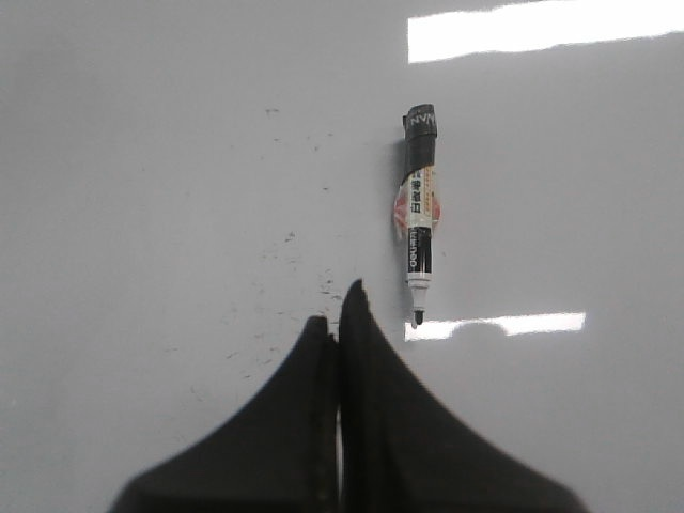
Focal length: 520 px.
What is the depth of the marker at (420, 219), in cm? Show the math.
True size ~ 13.6 cm
Edge pixels: (420, 106), (420, 324)
Size in pixels = 324 - 106 = 218 px
Distance from the camera = focal length * true size / size in pixels = 520 * 13.6 / 218 = 32.4 cm
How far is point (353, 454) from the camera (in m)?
0.090
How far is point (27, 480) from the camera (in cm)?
32.0
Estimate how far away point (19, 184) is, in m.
0.367
